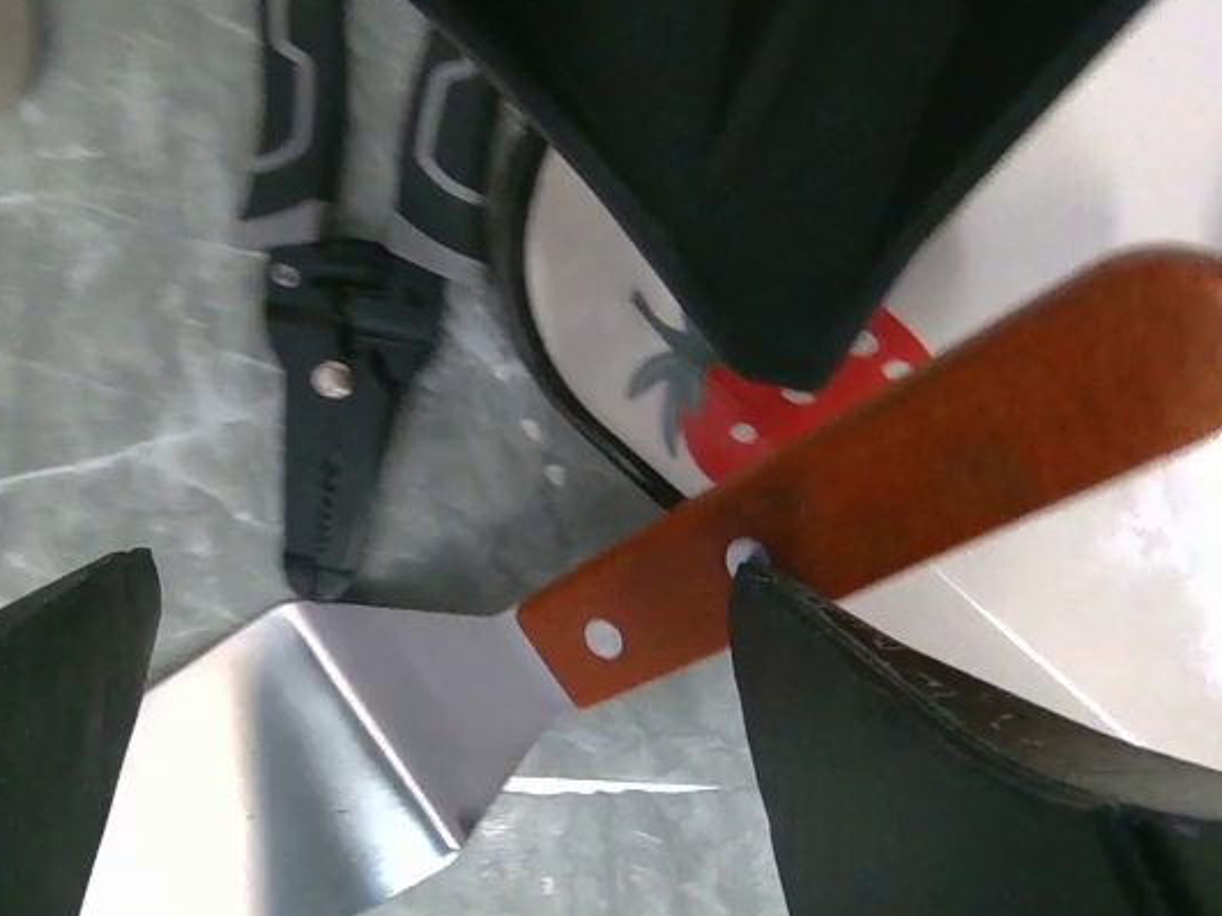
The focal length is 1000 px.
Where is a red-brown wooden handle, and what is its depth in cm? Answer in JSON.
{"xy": [1119, 369], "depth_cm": 10.7}
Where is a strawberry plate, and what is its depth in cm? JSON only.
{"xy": [1158, 611], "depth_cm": 18.0}
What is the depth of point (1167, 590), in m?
0.18
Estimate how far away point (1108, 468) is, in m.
0.11
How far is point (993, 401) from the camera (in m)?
0.12
